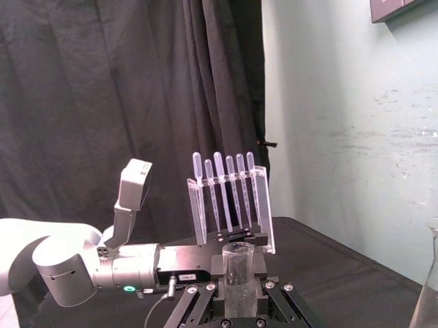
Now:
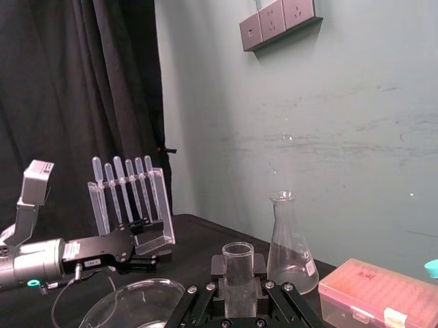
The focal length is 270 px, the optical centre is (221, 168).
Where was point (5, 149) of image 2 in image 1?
[122, 139]
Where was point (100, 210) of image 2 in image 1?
[198, 209]
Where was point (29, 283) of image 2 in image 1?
[125, 289]
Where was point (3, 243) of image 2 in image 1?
[103, 245]
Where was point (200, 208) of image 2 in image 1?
[298, 210]
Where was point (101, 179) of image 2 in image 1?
[200, 176]
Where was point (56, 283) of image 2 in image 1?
[151, 289]
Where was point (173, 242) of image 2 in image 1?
[273, 252]
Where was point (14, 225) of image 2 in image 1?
[112, 227]
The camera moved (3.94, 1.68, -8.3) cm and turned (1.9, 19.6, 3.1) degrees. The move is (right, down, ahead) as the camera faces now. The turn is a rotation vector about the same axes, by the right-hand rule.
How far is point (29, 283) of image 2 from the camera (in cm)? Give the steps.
In image 1: (125, 289)
Lens distortion: small
Without the rotation = (125, 289) rotated by (-1.9, -19.6, -3.1) degrees = (7, 336)
Shift in y = 336 − 283 = 53 px
Pixels from centre = 336 − 168 = 168 px
Depth = (focal length × move down − pixels from centre × move ahead) / shift = (270 × 1.68 − 168 × (-8.3)) / 53 = (453.6 − (-1394.4)) / 53 = 1848 / 53 = 34.9 cm
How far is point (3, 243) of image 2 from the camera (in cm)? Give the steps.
In image 1: (103, 245)
Lens distortion: small
Without the rotation = (103, 245) rotated by (-1.9, -19.6, -3.1) degrees = (-29, 287)
Shift in y = 287 − 243 = 44 px
Pixels from centre = 287 − 168 = 119 px
Depth = (focal length × move down − pixels from centre × move ahead) / shift = (270 × 1.68 − 119 × (-8.3)) / 44 = (453.6 − (-987.7)) / 44 = 1441.3 / 44 = 32.8 cm
